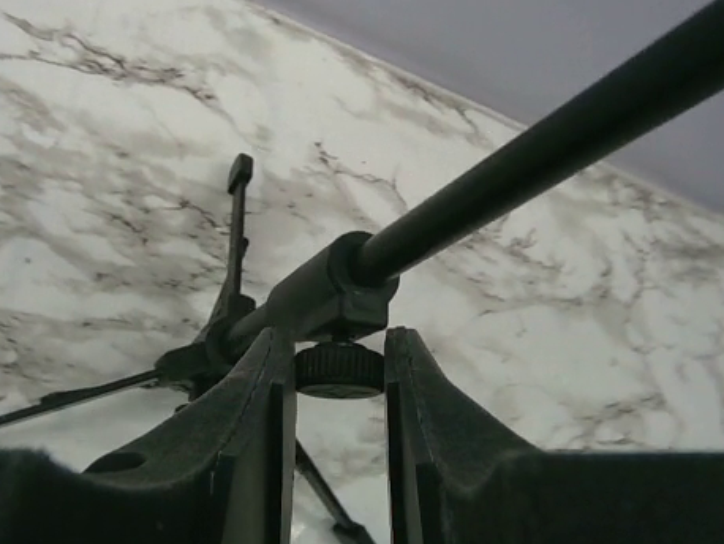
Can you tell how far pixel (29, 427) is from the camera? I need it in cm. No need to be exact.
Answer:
24 cm
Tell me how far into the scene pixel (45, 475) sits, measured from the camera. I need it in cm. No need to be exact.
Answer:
4 cm
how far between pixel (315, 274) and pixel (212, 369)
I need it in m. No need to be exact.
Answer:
0.08 m
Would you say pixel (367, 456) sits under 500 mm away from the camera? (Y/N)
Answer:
Y
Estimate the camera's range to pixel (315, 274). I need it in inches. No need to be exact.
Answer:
6 in
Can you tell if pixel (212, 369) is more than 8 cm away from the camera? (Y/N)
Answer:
Y
